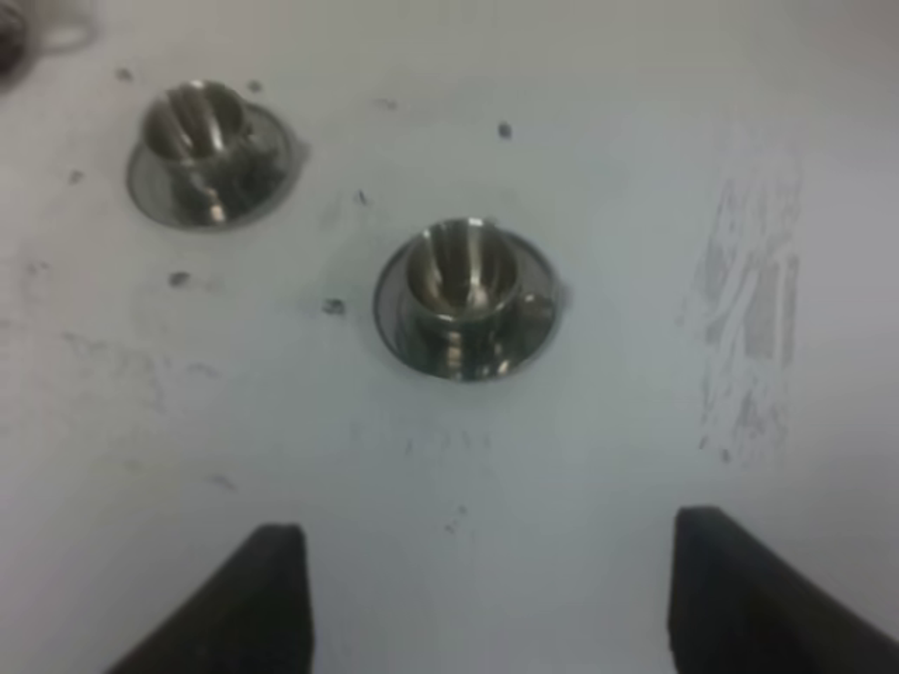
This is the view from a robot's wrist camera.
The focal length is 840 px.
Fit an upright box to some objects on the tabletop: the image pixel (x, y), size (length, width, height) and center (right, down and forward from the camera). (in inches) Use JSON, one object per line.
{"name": "metal saucer", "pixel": [531, 319], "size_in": [3.7, 3.1, 0.7], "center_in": [0.3, -0.5, 17.0]}

